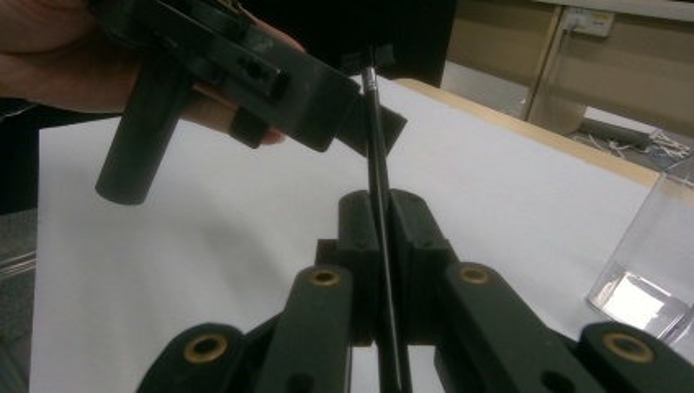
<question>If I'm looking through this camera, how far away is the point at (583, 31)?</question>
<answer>1.297 m</answer>
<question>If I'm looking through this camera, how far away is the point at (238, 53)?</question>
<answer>0.106 m</answer>
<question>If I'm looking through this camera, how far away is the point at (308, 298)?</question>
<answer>0.062 m</answer>
